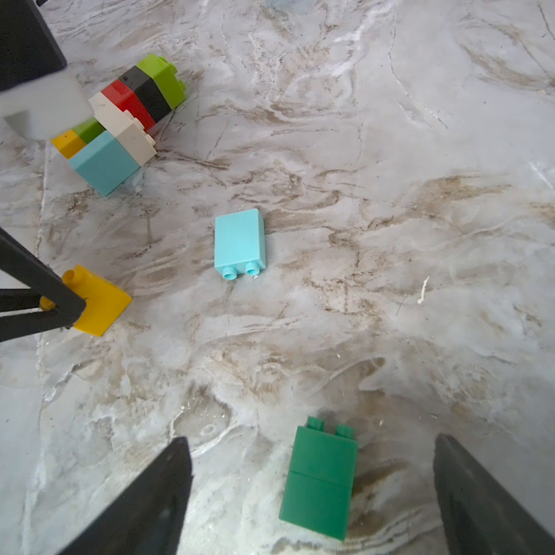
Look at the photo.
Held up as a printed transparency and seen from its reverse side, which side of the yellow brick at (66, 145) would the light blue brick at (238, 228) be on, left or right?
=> Left.
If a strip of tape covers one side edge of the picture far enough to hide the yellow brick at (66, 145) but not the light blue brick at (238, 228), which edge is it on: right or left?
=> Left.
